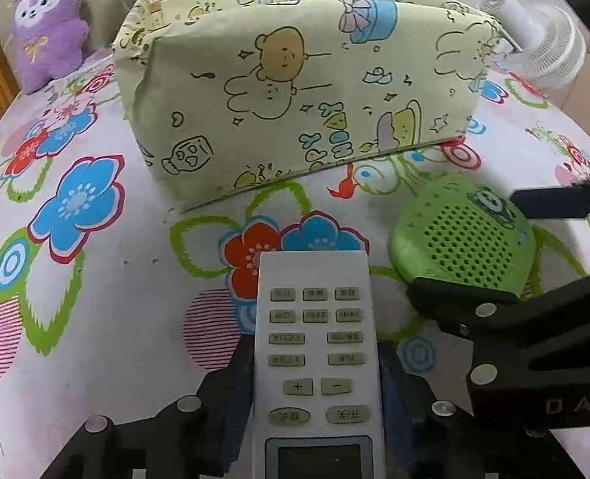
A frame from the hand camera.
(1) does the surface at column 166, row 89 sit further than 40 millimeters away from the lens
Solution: yes
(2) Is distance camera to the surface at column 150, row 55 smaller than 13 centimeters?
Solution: yes
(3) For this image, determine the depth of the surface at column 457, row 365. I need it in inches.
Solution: 4.6 inches
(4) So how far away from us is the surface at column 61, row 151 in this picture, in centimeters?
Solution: 21.9 centimeters
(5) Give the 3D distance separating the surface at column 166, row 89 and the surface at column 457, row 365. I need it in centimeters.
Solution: 16.2 centimeters
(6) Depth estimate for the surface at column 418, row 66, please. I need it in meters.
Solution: 0.133 meters
